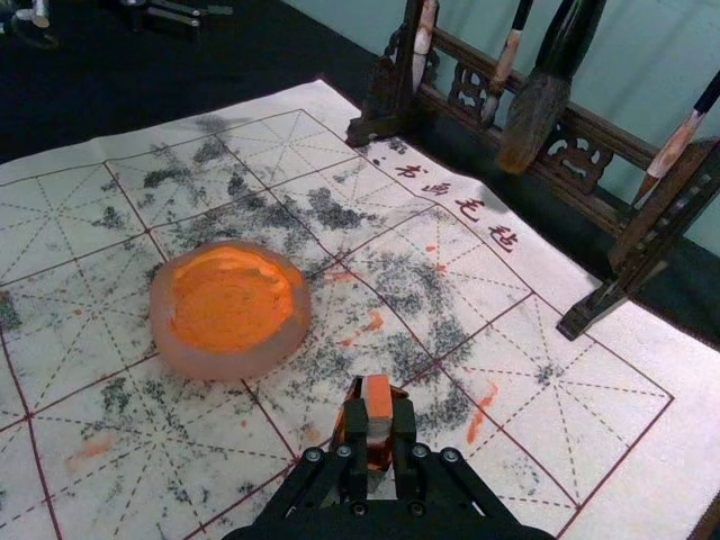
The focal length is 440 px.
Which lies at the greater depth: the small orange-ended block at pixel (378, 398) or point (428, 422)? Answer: point (428, 422)
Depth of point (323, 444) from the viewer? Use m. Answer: 0.224m
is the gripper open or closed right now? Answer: closed around a small block
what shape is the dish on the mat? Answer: it's round, with a thick rim.
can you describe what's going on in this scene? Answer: a black gripper is over a white calligraphy mat that's marked with a red grid and covered in dark and orange smudges. a dish with orange paint or ink sits on the mat, and several brushes hang from a dark carved wooden rack at the upper right. the mat lies on a dark cloth, with a pale bluish wall behind it.
